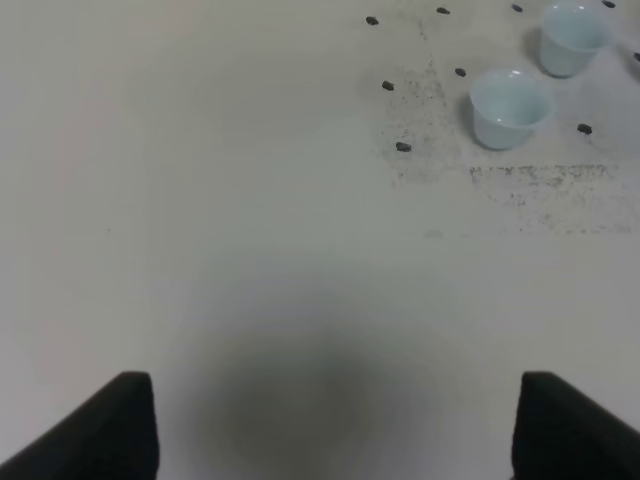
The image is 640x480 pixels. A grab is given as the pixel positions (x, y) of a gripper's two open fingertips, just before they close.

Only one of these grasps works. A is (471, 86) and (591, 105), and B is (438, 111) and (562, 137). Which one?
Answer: B

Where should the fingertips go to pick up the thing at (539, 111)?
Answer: [[447, 108], [553, 146]]

